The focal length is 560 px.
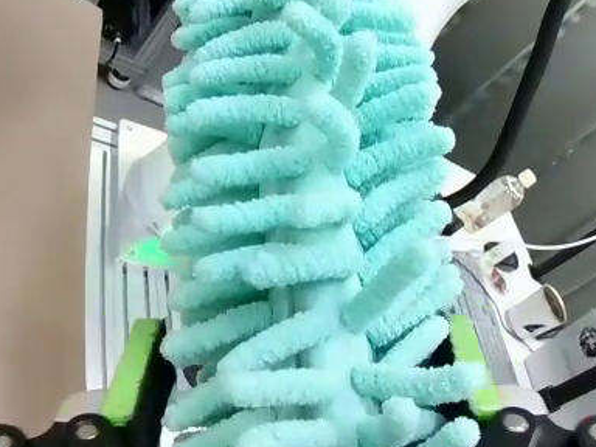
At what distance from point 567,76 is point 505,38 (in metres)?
0.36

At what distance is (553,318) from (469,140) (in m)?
1.56

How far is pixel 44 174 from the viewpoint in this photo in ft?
1.76

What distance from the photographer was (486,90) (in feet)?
7.74

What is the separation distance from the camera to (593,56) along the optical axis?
2.04 metres

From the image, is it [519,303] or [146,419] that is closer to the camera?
[146,419]

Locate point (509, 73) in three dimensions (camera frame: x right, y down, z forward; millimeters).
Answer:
(936, -648, 2283)

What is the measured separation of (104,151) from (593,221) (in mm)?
1897

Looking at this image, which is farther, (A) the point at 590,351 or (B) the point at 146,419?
(A) the point at 590,351

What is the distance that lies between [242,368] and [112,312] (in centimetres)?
58.7

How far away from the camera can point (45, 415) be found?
1.301 feet

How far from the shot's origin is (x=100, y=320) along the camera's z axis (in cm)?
61.7

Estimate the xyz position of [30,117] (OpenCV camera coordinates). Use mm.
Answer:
(-297, -116, 566)

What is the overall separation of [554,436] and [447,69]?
2.62 m

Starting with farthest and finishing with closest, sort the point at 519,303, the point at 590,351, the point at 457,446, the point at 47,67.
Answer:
the point at 519,303
the point at 590,351
the point at 47,67
the point at 457,446

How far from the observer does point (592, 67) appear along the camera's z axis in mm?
2039

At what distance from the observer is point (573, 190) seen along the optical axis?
2066 millimetres

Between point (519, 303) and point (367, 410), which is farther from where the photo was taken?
point (519, 303)

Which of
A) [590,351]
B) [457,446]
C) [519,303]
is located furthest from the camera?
[519,303]

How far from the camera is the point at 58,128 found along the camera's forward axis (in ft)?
1.93

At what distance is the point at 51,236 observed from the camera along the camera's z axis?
1.644 ft

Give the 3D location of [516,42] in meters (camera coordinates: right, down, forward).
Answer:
(0.976, -0.792, 2.275)

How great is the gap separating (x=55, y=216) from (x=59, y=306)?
0.10 meters
